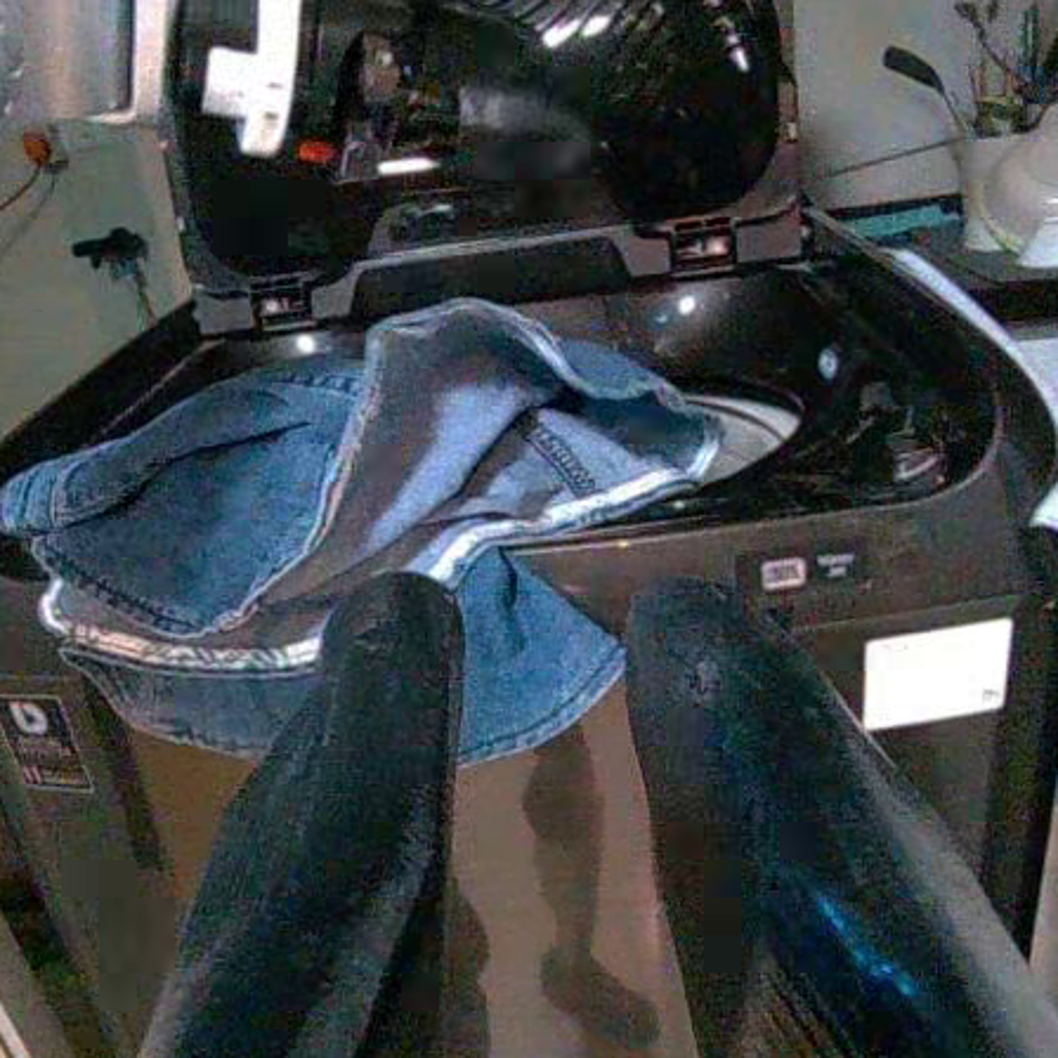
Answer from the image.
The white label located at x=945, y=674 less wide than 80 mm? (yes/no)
yes

